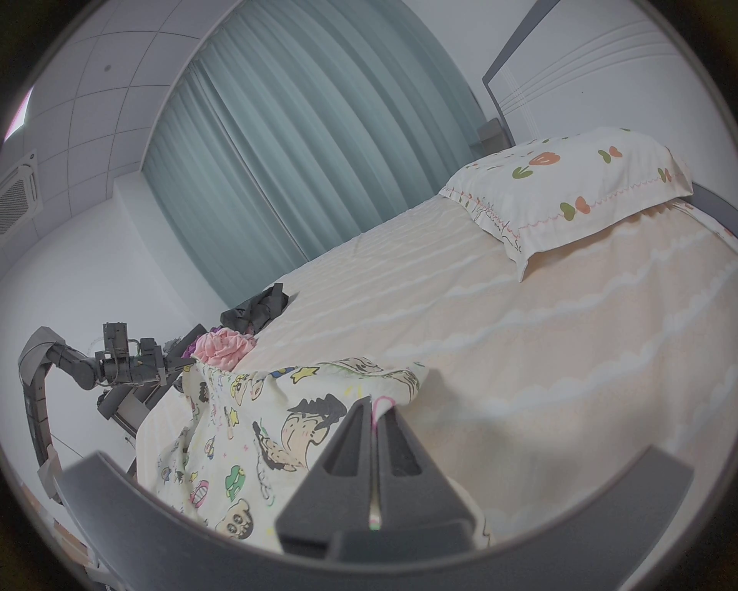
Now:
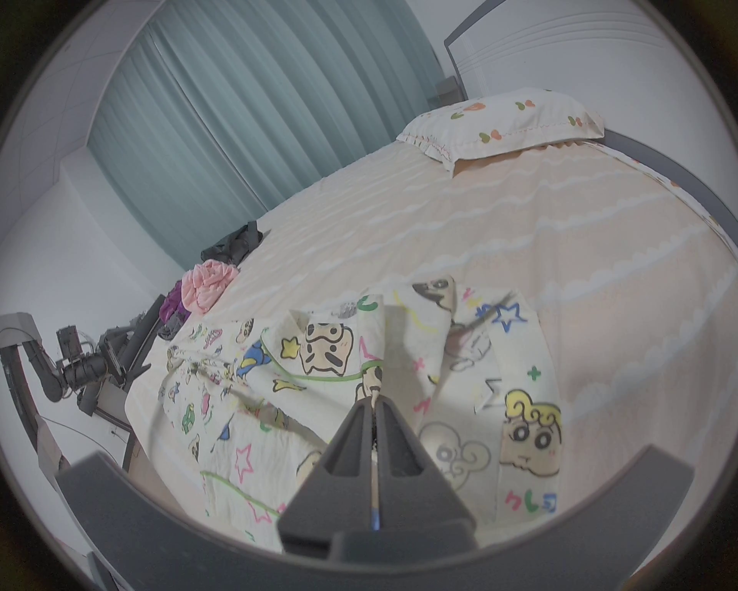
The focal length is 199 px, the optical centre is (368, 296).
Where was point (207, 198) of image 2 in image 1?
[251, 242]
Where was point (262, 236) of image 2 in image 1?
[287, 300]
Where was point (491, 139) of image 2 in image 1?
[576, 213]
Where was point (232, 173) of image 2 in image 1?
[275, 221]
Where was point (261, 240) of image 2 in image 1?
[285, 307]
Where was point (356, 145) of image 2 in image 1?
[398, 200]
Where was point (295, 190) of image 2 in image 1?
[334, 242]
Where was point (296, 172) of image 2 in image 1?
[336, 224]
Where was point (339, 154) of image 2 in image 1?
[380, 207]
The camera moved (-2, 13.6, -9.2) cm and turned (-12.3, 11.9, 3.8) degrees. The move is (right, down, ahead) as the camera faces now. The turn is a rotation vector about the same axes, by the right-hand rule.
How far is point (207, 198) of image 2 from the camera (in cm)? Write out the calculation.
In image 1: (251, 242)
Lens distortion: too large to triangulate
Depth by eye ≈ 139.0 cm
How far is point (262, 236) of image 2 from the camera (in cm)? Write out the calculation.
In image 1: (287, 300)
Lens distortion: too large to triangulate
Depth by eye ≈ 71.4 cm
